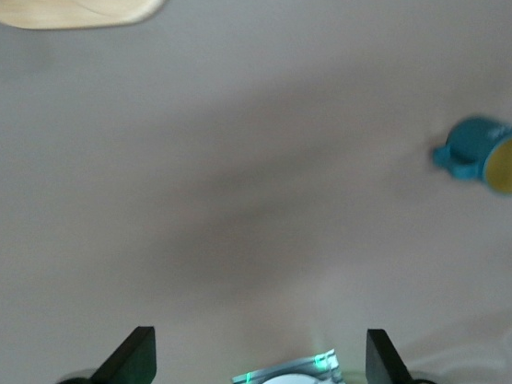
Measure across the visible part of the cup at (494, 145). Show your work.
Real size: about 7.7 cm
Opposite edges: (482, 182), (502, 122)
Size in pixels = sqrt((502 - 482)^2 + (182 - 122)^2) = 63 px
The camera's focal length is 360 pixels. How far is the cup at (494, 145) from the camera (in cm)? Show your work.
Distance from the camera = focal length * real size / size in pixels = 360 * 7.7 / 63 = 44.0 cm
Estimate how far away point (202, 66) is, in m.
0.41
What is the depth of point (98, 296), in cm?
53.6
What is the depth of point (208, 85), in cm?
42.5
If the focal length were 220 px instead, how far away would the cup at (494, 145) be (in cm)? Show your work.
Distance from the camera = focal length * real size / size in pixels = 220 * 7.7 / 63 = 26.9 cm
